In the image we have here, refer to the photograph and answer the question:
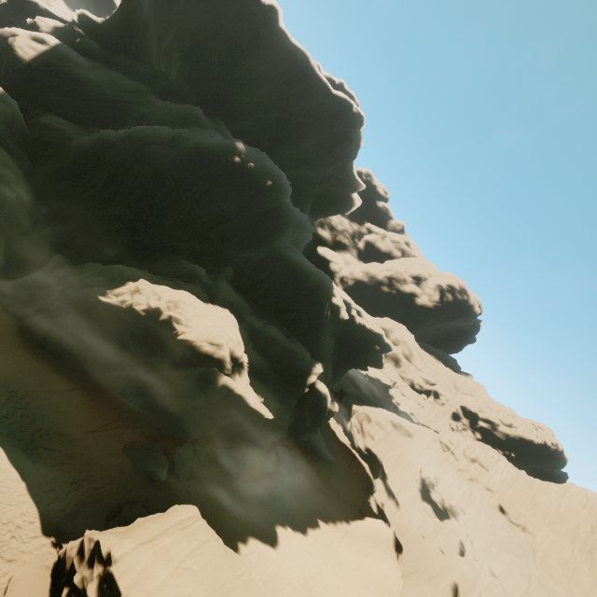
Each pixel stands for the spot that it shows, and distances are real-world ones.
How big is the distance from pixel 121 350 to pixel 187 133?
24.2 metres

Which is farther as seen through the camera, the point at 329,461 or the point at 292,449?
the point at 329,461

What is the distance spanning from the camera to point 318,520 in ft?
111

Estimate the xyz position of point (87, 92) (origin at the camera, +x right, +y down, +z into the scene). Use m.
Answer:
(-26.21, -25.52, 37.03)

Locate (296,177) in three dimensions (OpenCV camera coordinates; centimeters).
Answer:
(-43, -2240, 5534)

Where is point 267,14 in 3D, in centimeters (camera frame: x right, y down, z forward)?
(-446, -4050, 4256)

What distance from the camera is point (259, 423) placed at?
2889cm

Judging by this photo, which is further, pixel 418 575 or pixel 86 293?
pixel 418 575

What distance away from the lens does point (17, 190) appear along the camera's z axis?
26.2 metres

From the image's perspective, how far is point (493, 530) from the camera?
107 ft

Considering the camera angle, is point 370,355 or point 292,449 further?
point 370,355

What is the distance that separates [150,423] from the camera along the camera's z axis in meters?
23.3

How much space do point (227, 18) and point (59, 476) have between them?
183 feet

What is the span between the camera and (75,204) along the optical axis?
2978 centimetres

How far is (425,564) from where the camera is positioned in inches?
1209

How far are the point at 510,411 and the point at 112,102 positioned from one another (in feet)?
289

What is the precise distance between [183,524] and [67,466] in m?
8.26

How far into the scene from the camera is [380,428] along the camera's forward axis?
170 feet

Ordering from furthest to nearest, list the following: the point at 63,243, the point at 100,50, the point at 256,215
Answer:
the point at 100,50
the point at 256,215
the point at 63,243

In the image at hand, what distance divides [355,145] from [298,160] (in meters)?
14.7

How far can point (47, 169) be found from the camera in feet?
97.0

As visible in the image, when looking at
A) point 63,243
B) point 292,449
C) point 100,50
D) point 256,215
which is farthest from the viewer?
point 100,50

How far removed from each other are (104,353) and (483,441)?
66620 mm
